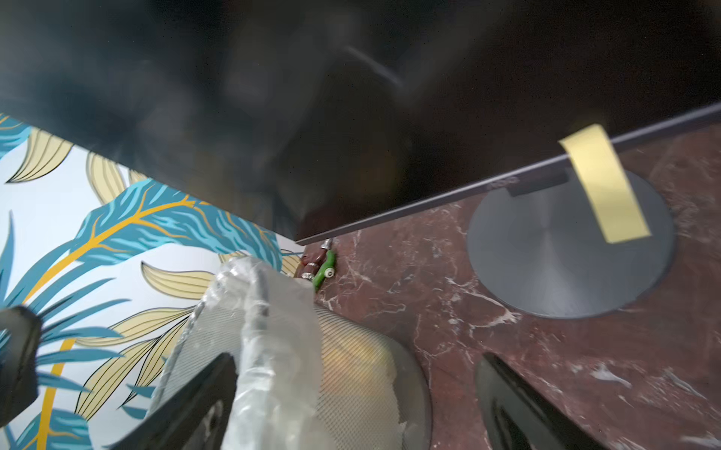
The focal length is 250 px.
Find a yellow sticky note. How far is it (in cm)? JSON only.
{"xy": [589, 147], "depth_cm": 16.2}
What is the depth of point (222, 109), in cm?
18.6
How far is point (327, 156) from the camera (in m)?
0.215
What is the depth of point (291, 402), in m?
0.166
